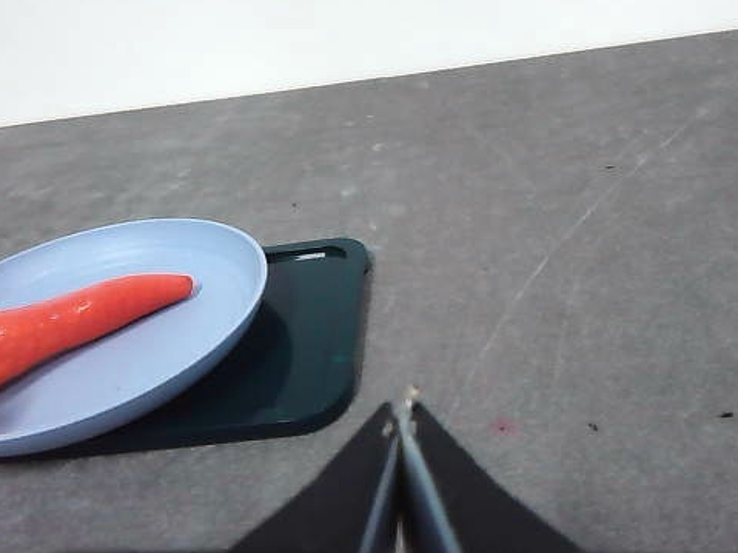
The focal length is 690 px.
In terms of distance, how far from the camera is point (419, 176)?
20.19 inches

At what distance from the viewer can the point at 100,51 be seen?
75.2cm

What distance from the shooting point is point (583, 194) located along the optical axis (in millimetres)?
444

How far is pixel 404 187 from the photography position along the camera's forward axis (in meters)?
0.501

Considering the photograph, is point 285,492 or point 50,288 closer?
point 285,492

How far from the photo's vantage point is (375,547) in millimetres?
92

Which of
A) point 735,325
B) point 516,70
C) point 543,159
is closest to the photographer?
point 735,325

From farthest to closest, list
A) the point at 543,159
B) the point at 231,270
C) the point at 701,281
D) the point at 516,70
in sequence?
the point at 516,70 > the point at 543,159 > the point at 231,270 > the point at 701,281

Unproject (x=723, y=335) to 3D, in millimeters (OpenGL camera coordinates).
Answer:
(161, -27, -309)

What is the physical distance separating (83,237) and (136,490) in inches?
8.05

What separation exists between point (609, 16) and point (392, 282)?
452 millimetres

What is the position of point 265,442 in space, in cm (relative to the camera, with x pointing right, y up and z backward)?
(-4.5, -7.3, -30.5)

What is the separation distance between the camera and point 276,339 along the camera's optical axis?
14.17 inches

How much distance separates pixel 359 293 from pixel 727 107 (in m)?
0.344

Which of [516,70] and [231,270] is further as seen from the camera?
[516,70]

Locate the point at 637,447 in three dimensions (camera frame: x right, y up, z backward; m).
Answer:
(0.104, -0.066, -0.265)

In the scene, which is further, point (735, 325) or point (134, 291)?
point (134, 291)

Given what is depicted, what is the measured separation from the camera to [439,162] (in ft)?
1.726

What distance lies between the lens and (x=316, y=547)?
7.9 centimetres

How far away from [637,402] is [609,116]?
33.0 centimetres

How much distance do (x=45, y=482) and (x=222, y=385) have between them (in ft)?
0.274

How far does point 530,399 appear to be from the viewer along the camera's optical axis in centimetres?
29.7

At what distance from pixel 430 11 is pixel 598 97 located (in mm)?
208
